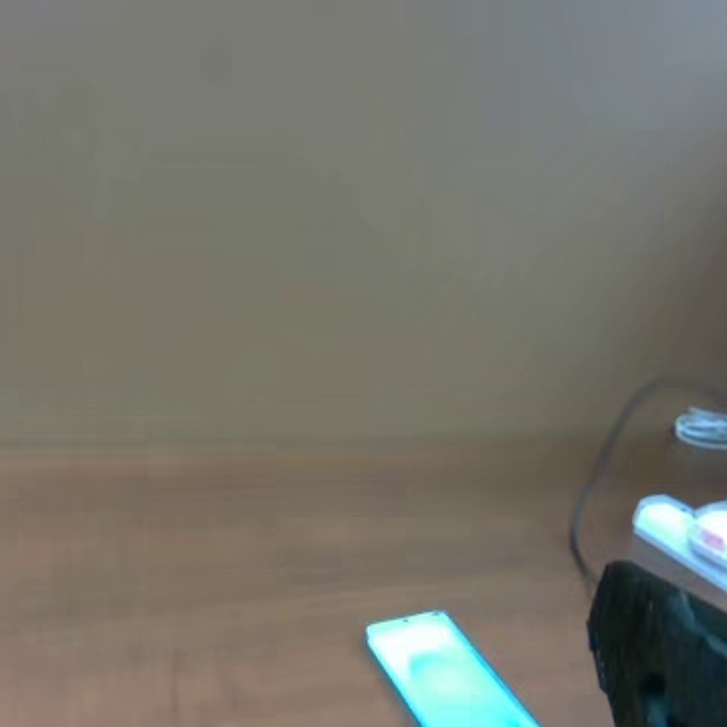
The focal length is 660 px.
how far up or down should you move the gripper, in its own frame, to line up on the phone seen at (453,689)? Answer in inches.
Down 11.6 inches

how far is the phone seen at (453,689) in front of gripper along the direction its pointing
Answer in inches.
8.2 inches

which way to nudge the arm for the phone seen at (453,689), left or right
Right

